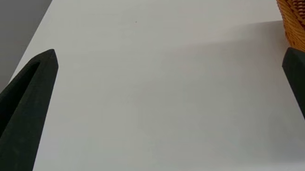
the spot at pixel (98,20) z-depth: 56 cm
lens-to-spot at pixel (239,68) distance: 42 cm
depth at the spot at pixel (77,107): 41 cm
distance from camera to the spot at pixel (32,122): 9 cm
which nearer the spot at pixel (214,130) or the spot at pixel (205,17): the spot at pixel (214,130)
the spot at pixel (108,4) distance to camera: 60 cm
